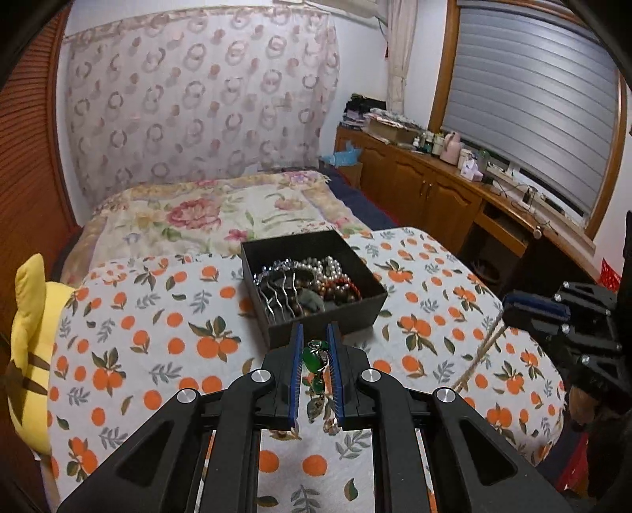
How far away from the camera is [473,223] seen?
1.174 metres

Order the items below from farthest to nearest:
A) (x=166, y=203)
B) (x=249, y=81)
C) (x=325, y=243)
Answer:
(x=249, y=81) > (x=166, y=203) > (x=325, y=243)

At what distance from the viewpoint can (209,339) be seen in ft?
0.774

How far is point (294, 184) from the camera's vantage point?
4.223 ft

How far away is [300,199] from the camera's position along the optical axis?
3.834 feet

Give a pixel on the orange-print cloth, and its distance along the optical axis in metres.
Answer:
(158,336), 0.224 metres

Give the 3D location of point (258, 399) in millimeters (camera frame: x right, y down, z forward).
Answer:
(-19, 44, 72)

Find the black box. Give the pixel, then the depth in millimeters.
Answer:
(367, 312), 251 millimeters

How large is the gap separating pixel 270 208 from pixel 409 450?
1086 mm

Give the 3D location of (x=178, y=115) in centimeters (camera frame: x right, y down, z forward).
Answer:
(-103.9, -116.7, 135.3)

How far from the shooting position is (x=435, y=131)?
1594mm

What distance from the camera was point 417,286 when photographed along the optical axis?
0.348m

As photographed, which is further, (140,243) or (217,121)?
(217,121)

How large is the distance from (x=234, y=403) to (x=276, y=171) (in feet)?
7.276

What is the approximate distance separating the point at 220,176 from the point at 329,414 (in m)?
2.084

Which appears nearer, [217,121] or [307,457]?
[307,457]

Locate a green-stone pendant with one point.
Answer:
(314,361)

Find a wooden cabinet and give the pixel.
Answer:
(422, 184)

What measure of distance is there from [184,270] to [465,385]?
15.58 inches

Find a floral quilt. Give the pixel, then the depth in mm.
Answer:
[205, 213], 969 mm

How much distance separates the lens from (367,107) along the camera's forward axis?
1724 mm

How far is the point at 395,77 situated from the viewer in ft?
5.047
